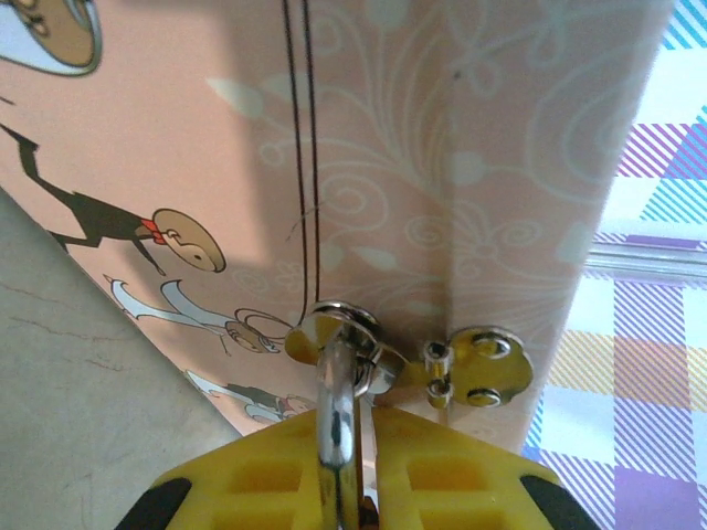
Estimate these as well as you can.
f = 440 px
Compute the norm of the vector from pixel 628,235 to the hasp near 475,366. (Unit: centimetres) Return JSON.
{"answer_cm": 68.7}
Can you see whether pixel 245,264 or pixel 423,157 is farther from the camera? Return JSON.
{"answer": "pixel 245,264"}
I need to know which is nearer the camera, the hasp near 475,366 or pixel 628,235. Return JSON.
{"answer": "hasp near 475,366"}
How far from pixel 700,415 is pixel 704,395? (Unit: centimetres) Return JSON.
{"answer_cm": 2.7}
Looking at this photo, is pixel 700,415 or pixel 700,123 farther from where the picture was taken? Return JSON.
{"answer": "pixel 700,415"}
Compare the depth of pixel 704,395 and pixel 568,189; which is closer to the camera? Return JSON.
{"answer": "pixel 568,189"}
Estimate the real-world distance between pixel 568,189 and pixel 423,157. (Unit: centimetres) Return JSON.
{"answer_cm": 1.6}
